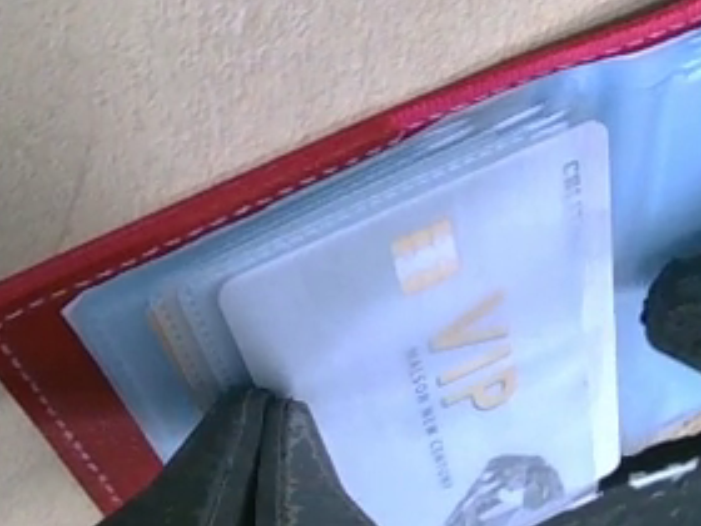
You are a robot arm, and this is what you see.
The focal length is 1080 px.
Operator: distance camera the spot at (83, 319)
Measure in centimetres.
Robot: 13.1 cm
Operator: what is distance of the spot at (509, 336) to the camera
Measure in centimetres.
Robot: 16.1 cm
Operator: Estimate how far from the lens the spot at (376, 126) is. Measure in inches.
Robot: 5.2 in
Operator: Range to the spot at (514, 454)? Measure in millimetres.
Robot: 184 mm
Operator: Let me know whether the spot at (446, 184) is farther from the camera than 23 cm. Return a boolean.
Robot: False
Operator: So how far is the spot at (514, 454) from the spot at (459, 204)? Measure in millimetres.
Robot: 63 mm
